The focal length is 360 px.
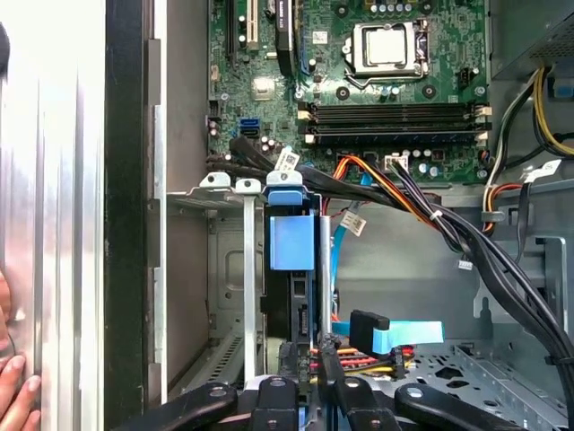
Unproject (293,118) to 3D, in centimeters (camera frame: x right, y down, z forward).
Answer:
(0.6, -9.0, 31.5)

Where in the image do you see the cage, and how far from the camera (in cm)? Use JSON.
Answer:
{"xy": [224, 269], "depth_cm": 32.8}

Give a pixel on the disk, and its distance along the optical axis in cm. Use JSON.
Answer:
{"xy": [300, 310], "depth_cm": 17.7}

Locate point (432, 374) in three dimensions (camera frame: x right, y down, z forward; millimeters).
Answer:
(112, 120, 272)

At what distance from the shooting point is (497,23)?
30.7cm

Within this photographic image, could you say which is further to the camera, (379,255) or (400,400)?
(379,255)

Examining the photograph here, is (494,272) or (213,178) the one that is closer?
(213,178)

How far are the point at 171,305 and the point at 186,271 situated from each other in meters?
0.041

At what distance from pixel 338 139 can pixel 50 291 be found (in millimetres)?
308

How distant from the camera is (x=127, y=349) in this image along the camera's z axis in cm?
15.8

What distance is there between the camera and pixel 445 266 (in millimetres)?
323

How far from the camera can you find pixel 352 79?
311 millimetres

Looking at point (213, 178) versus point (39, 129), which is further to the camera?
point (39, 129)

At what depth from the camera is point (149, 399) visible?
0.162 meters

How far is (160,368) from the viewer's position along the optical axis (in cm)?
16.5

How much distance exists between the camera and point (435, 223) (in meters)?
0.253

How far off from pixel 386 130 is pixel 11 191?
1.192 feet

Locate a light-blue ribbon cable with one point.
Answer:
(404, 332)

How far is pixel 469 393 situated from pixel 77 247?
354 millimetres

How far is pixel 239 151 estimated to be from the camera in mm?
269
